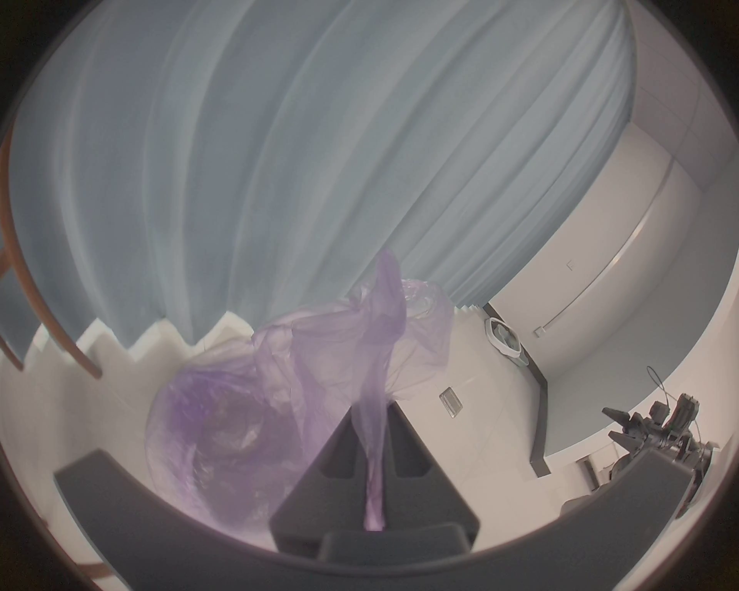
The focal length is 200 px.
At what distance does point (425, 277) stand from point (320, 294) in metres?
0.415

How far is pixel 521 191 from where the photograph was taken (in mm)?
597

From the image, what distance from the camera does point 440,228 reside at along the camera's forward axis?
1.770 ft

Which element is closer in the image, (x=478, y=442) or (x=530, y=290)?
(x=478, y=442)

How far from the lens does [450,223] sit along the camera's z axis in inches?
20.96

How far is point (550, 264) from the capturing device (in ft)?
4.322

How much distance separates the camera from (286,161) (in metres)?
0.267

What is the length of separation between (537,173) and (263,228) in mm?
934

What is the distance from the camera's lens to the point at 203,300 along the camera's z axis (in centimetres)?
34.5

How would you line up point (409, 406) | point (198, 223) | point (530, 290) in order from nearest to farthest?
1. point (198, 223)
2. point (409, 406)
3. point (530, 290)

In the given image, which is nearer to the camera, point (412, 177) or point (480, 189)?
point (412, 177)

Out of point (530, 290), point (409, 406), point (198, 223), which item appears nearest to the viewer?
point (198, 223)

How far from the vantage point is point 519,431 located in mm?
846

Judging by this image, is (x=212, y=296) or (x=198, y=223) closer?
(x=198, y=223)

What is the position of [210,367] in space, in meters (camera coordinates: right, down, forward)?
(-0.374, 0.168, 0.378)

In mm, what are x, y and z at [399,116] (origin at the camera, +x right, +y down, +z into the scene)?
(58, -347, 302)

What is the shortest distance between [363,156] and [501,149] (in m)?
0.401

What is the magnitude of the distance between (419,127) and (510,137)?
12.30 inches

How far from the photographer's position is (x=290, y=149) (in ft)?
0.831

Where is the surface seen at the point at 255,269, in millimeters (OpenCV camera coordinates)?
(-250, -59, 402)

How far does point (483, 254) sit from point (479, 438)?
32.72 inches

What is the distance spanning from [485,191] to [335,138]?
51.0 centimetres

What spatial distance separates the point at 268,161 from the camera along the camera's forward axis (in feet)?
0.847
